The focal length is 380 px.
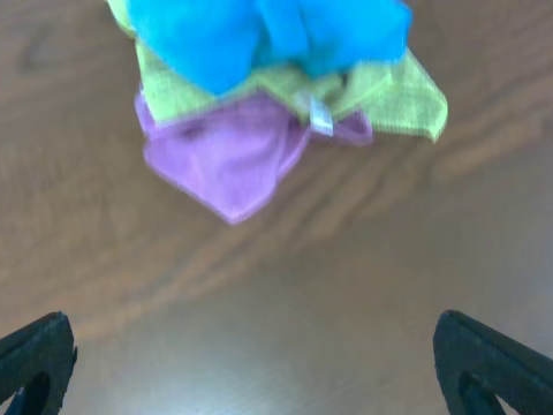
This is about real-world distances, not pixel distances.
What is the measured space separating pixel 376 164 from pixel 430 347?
145mm

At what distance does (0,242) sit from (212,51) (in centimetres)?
24.0

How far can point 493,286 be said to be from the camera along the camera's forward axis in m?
0.293

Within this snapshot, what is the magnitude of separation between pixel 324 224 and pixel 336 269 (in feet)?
0.119

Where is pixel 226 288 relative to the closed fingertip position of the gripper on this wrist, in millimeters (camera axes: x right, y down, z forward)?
(-32, 30, 199)

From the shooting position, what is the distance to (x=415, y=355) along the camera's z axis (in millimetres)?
286

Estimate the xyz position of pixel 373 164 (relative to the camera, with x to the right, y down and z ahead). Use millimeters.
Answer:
(78, -35, 308)

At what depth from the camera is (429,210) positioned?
30.2 centimetres

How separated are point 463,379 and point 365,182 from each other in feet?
0.761

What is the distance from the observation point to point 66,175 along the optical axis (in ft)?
1.016

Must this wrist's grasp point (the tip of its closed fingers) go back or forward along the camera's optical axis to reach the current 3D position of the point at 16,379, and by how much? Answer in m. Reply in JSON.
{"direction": "back", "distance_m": 0.021}

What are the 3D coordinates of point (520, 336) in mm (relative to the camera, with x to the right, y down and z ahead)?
(178, 94, 288)

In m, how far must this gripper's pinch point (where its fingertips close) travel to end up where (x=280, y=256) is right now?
0.203

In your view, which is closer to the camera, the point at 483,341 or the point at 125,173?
the point at 483,341

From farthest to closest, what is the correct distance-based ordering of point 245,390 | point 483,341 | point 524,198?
1. point 524,198
2. point 245,390
3. point 483,341

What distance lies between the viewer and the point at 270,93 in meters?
0.268

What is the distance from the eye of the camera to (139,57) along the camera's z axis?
0.280m

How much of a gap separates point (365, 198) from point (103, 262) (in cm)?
21.9

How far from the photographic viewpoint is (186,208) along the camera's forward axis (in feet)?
0.997

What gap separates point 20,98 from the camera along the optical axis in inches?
12.70

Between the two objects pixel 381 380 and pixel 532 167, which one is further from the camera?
pixel 532 167

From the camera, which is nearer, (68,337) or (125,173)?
(68,337)

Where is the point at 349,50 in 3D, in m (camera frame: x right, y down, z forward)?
(0.053, -0.114, 0.275)

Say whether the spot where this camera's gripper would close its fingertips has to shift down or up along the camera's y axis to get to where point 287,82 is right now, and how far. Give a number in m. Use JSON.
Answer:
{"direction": "up", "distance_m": 0.125}

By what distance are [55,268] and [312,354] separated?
219mm

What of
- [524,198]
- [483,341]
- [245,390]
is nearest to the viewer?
[483,341]

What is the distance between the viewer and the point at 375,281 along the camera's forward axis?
0.966 feet
